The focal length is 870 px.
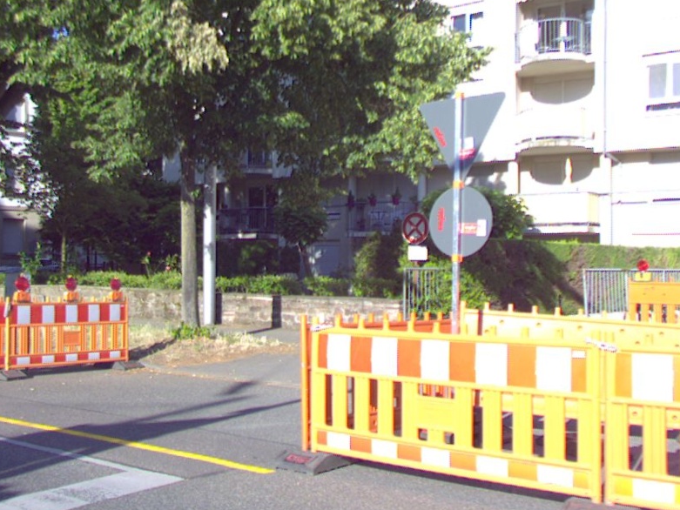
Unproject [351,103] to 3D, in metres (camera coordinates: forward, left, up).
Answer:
(13.12, -0.15, 2.22)

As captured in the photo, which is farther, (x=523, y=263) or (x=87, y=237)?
(x=87, y=237)

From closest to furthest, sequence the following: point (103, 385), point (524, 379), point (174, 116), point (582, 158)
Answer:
point (524, 379) < point (103, 385) < point (174, 116) < point (582, 158)

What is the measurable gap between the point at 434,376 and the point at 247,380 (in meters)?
6.51

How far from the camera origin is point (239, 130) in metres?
13.7

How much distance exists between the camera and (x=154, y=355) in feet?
45.1

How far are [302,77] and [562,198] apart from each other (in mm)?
15371

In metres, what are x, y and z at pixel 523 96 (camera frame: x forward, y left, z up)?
(30.02, -6.08, 5.18)

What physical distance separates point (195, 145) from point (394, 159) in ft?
11.5

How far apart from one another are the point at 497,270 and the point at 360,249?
15.9 meters

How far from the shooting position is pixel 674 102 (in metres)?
26.7

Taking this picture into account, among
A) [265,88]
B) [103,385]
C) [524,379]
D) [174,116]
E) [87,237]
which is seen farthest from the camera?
[87,237]

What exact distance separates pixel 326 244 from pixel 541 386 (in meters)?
29.4

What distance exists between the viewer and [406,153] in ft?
43.6

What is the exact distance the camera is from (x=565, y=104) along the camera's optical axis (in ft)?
97.2

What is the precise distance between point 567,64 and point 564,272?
410 inches

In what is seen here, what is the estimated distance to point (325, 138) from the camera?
14.6 meters

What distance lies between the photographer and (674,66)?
88.1ft

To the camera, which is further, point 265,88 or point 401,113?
point 265,88

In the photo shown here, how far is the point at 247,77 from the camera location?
47.7 feet

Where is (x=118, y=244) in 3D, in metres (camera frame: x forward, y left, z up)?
(35.92, 9.38, 0.42)

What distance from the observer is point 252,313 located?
18258 millimetres

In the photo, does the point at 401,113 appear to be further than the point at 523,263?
No
